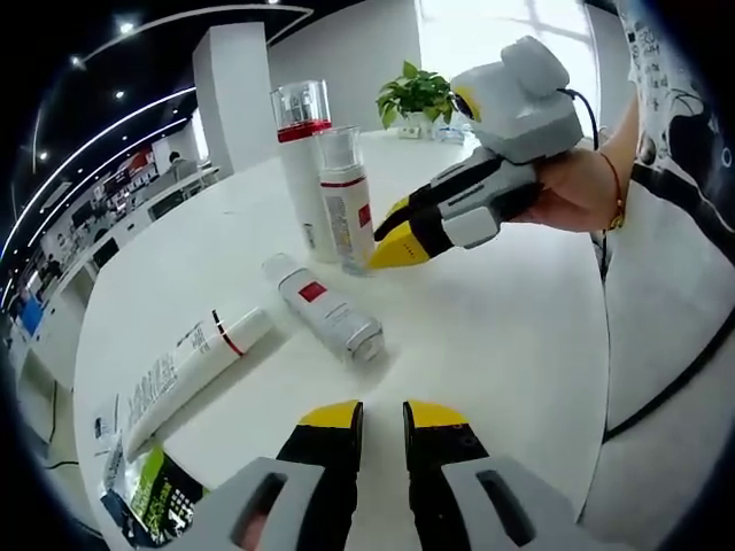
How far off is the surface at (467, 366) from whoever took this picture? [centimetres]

13.5 cm from the camera.

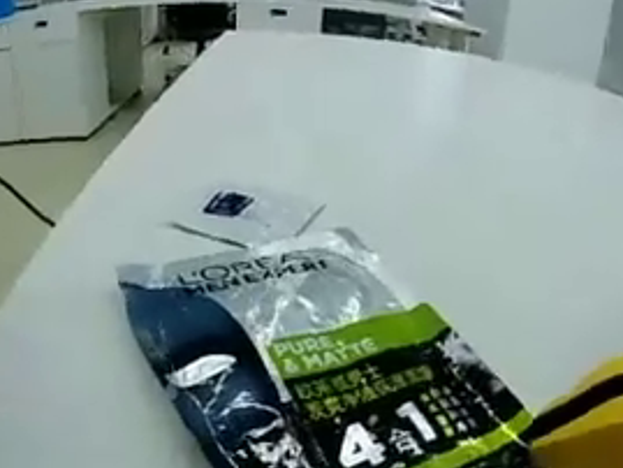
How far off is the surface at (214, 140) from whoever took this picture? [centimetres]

36.2 cm from the camera.

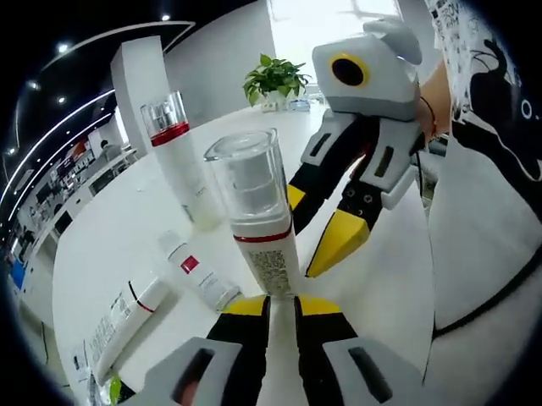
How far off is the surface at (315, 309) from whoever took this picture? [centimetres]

8.3 cm from the camera.

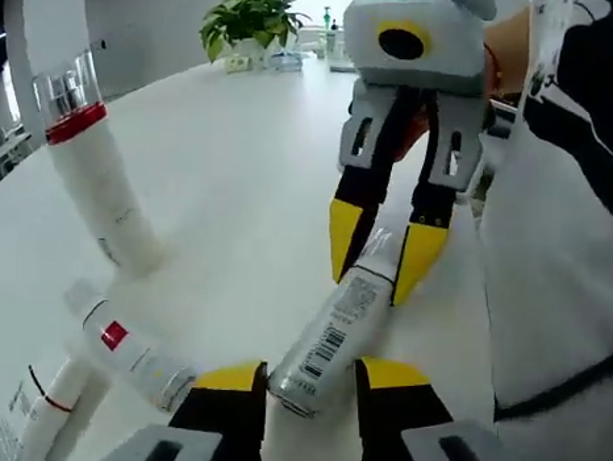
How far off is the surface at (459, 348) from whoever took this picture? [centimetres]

13.8 cm from the camera.

